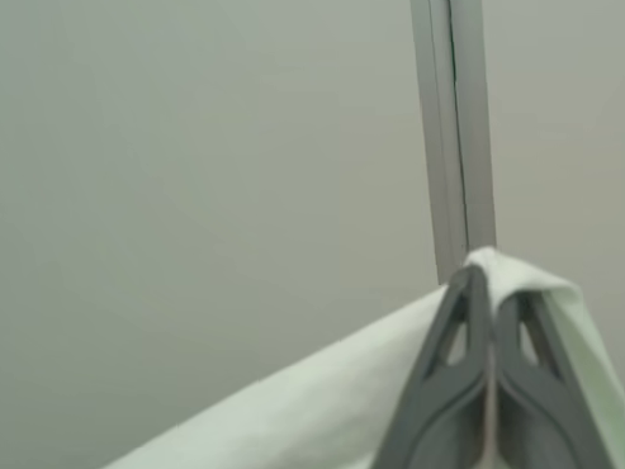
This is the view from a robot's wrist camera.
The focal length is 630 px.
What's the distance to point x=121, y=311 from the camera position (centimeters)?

approximately 86.6 centimeters

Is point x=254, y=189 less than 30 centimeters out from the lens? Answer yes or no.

no

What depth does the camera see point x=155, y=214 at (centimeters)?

approximately 80.2 centimeters

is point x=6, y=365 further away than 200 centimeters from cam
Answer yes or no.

no

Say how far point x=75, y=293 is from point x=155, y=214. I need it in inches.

approximately 6.7 inches

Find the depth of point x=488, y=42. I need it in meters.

approximately 0.580 meters

